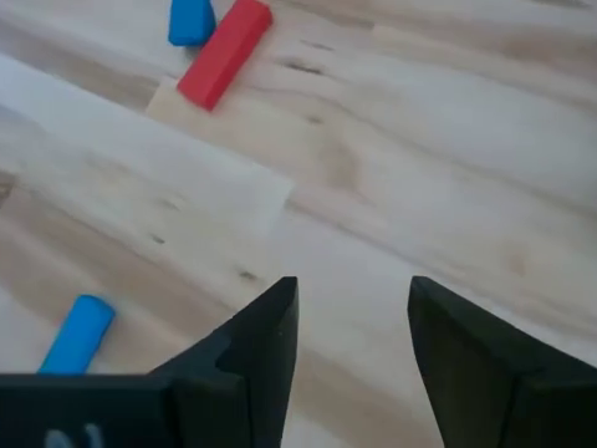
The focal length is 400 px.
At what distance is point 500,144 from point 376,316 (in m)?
0.133

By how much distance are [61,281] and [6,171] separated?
125 millimetres

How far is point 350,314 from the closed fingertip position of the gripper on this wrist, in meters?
0.146

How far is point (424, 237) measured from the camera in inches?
9.72

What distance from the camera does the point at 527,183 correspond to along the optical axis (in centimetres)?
23.7

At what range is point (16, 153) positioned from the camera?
0.364m

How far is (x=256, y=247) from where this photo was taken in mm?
278

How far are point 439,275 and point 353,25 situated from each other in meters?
0.194

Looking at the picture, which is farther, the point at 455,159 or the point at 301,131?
the point at 301,131

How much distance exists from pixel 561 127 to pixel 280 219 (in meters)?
0.187

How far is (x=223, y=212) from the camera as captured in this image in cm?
29.2

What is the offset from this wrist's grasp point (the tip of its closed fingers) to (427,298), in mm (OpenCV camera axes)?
(13, -3, -19)

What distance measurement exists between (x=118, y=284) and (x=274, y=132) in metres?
0.160

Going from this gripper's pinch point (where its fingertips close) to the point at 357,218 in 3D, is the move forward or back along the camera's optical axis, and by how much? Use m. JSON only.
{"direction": "forward", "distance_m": 0.154}

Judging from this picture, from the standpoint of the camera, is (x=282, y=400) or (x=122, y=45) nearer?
(x=282, y=400)

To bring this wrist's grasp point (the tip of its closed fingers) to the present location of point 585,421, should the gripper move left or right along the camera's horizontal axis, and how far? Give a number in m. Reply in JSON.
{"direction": "right", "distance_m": 0.017}

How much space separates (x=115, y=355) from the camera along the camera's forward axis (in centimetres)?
28.9

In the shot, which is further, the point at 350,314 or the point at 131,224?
the point at 131,224

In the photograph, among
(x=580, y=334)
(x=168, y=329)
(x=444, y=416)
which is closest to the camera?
(x=444, y=416)

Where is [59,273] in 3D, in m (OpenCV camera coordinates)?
(-0.186, 0.038, 0.320)

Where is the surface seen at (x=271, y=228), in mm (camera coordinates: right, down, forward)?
(-18, 3, 278)

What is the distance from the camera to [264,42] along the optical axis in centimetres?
31.7

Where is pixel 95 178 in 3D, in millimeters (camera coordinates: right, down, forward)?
(-164, -37, 332)

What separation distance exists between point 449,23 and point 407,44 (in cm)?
3.2

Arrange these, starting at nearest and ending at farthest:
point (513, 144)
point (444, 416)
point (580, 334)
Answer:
point (444, 416), point (580, 334), point (513, 144)

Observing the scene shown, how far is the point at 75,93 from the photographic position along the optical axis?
361 millimetres

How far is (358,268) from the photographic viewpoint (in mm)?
254
